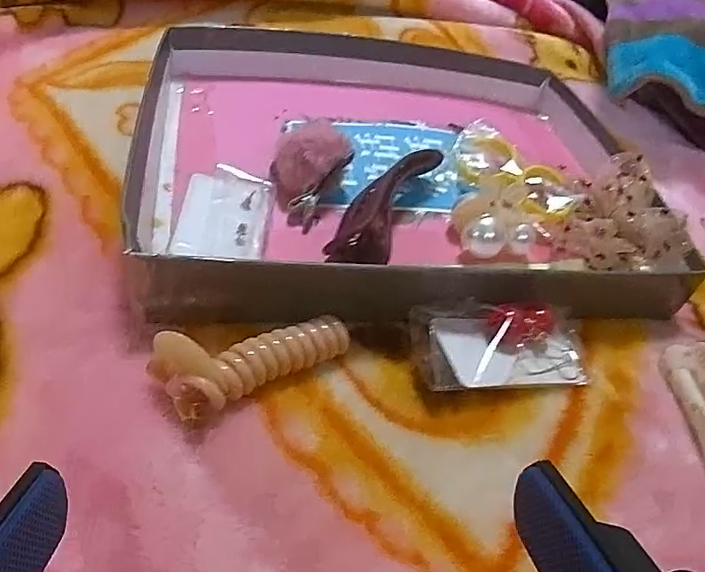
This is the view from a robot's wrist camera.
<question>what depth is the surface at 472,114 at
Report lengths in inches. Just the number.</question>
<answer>15.8</answer>
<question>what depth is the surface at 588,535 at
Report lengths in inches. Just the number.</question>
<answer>3.3</answer>
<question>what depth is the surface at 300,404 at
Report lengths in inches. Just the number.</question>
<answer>8.1</answer>
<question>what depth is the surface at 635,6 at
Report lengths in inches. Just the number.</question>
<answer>16.7</answer>
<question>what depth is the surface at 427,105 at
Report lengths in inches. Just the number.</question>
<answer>15.5</answer>
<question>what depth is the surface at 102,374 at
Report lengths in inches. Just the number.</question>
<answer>7.7</answer>
